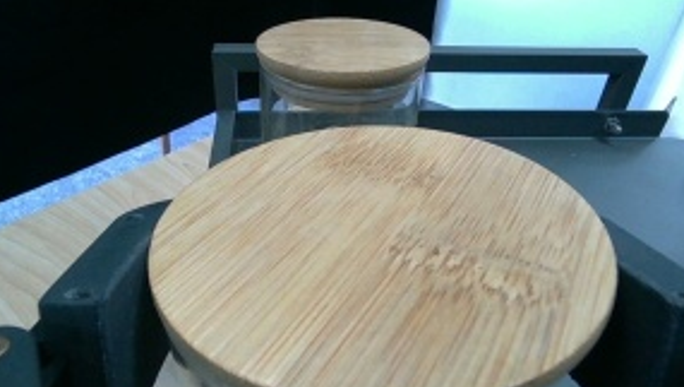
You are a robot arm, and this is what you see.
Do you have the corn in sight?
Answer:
No
Give the depth of the surface at x=82, y=78 relative to the camera. Roughly is fine. Answer in a sentence.
Answer:
The surface at x=82, y=78 lies at roughly 103 centimetres from the camera.
